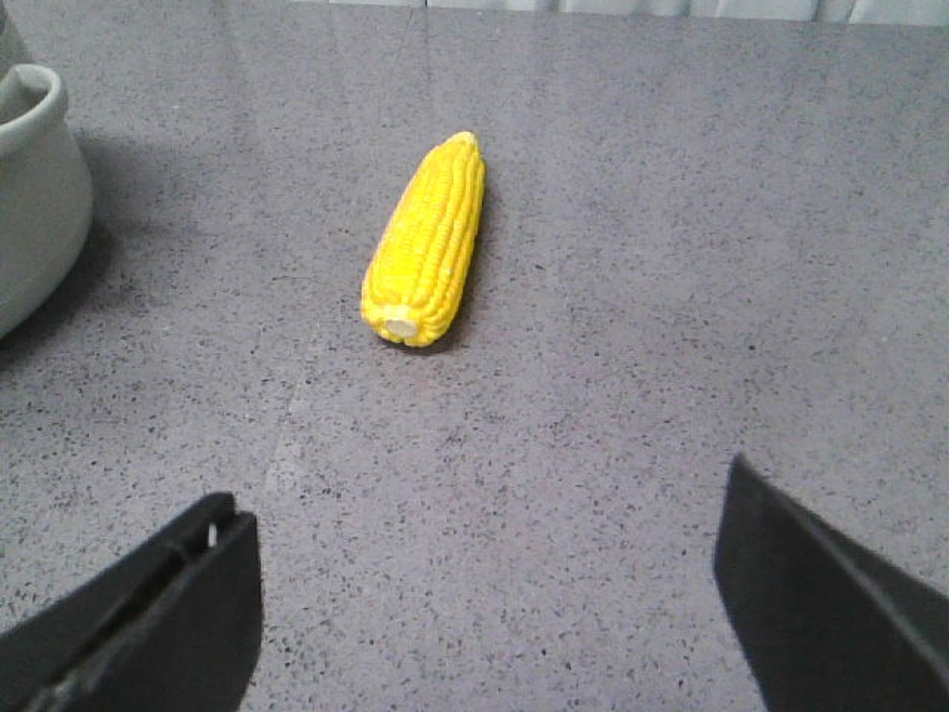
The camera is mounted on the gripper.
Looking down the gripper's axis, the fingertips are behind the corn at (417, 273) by 26 cm.
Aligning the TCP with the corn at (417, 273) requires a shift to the left.
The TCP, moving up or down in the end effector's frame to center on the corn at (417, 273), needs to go 3 cm down.
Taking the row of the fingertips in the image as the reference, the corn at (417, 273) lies above it.
